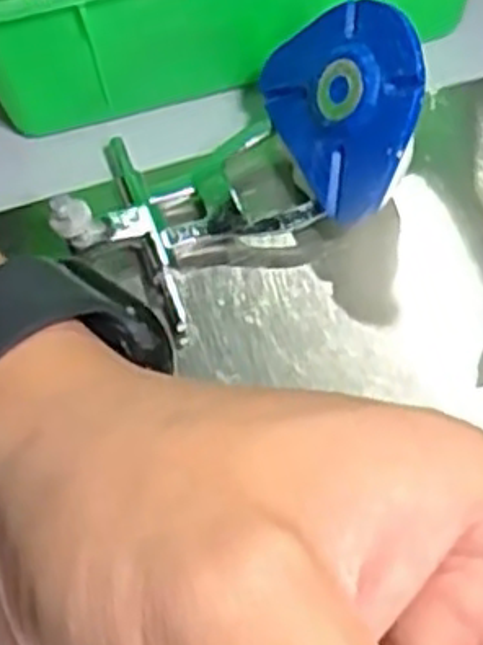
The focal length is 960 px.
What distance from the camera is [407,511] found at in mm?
147

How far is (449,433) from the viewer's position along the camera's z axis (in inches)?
6.16

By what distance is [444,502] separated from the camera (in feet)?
0.484

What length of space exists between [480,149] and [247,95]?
80mm

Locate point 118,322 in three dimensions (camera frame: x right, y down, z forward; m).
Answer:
(-0.025, 0.000, 0.195)

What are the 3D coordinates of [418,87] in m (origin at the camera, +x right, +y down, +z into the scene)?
(0.047, -0.062, 0.245)

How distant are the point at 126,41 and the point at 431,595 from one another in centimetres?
19.9

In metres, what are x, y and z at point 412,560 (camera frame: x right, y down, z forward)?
(0.025, 0.035, 0.146)

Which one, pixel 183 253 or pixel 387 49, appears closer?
pixel 387 49

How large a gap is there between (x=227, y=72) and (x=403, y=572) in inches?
8.01

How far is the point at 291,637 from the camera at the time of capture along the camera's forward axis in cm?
12.6

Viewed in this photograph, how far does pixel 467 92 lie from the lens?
1.006 feet

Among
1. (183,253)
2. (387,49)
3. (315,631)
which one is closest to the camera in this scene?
(315,631)

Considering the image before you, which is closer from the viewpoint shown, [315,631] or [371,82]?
[315,631]

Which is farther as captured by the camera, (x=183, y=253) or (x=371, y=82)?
(x=183, y=253)

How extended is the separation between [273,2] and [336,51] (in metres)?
0.035

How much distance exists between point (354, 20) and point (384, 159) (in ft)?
0.139

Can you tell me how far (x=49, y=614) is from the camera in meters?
0.144

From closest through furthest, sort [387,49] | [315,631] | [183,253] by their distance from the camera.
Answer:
[315,631]
[387,49]
[183,253]

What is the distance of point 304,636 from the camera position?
0.127 metres

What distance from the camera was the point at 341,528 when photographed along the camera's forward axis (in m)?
0.145

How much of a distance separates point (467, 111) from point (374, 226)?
0.055 metres

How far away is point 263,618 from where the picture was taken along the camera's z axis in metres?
0.126
